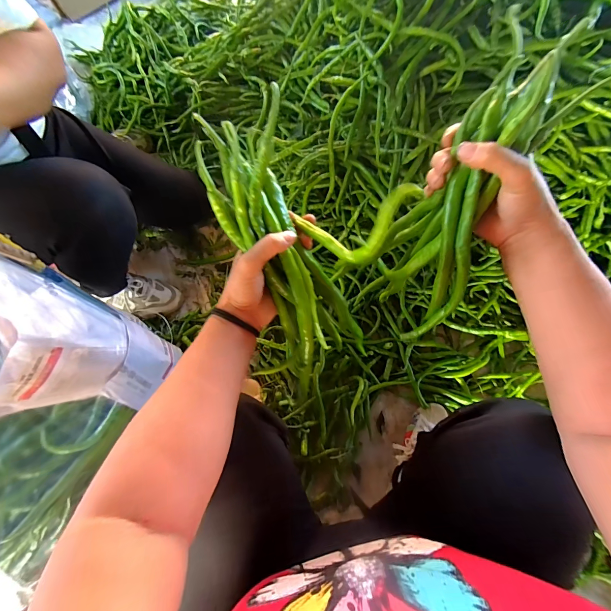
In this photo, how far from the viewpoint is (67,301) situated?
410 millimetres

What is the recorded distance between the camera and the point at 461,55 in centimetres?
54.3

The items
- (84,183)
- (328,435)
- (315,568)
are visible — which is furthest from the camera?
(328,435)

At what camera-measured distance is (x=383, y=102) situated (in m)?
0.582

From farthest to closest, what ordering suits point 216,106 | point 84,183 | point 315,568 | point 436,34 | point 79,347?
point 216,106 → point 436,34 → point 84,183 → point 79,347 → point 315,568

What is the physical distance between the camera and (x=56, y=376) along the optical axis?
37.7cm

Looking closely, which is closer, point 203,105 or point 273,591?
point 273,591

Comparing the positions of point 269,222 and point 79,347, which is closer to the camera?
point 269,222

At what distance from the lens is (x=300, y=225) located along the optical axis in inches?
13.56

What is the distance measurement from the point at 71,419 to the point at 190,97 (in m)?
0.950

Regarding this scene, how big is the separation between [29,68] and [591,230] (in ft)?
3.549

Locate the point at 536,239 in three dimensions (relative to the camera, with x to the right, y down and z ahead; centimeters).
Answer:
(21.1, -6.1, 28.2)

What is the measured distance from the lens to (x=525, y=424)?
0.317 metres

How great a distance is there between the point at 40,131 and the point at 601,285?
2.812 feet

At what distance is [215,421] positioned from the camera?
0.884 feet

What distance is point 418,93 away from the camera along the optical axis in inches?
24.74

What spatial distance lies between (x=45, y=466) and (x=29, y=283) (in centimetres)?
30.9

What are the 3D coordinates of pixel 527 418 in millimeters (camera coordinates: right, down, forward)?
(228, 116, 317)

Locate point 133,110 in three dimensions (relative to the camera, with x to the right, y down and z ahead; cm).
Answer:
(-56.9, -64.6, 102.0)

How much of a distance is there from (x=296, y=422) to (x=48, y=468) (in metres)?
0.445

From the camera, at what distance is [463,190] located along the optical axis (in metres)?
0.289

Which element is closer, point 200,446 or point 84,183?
point 200,446

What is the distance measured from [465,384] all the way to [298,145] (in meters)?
0.715
